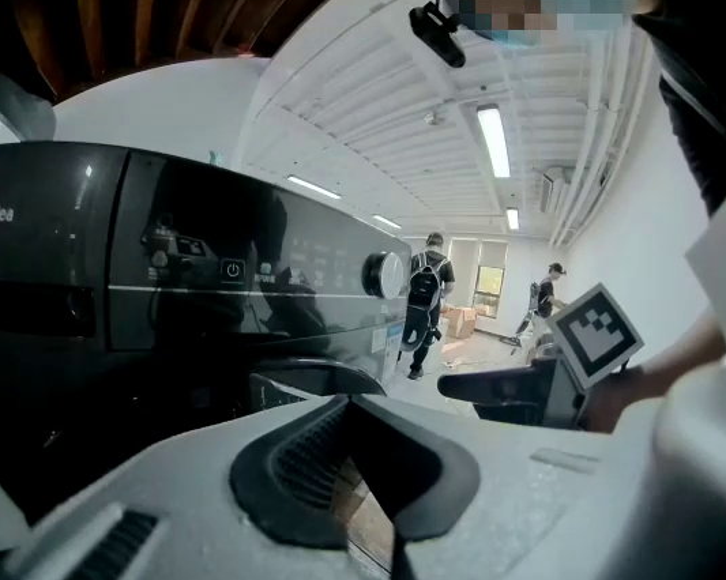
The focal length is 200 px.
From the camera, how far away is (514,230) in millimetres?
4534

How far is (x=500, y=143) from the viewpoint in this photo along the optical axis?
1585 millimetres

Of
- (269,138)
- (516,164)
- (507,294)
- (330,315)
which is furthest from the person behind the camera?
(507,294)

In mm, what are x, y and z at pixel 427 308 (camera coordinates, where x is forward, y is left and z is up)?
(2010, -639, -182)

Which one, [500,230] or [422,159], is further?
[500,230]

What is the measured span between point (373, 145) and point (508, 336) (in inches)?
206.13

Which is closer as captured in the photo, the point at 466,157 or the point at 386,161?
the point at 466,157

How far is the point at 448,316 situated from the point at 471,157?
327.8 cm

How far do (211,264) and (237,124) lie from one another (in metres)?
1.881

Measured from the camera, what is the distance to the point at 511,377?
0.502 feet

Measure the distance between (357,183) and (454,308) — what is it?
11.250 ft

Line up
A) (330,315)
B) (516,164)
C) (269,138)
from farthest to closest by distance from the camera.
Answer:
(269,138), (516,164), (330,315)

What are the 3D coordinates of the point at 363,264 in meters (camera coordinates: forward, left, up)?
(0.248, 0.000, 0.031)

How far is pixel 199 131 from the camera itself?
0.971m

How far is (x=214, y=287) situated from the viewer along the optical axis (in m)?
0.125

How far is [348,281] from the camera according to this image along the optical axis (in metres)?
0.231

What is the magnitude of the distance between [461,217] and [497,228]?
3.659 ft

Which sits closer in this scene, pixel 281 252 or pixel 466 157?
pixel 281 252

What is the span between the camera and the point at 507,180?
8.867ft

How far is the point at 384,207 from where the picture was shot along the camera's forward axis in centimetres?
517.3

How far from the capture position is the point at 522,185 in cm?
268.9

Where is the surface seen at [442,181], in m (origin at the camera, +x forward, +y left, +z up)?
(3.332, -1.418, 1.920)

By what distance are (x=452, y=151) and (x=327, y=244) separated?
3.169 m
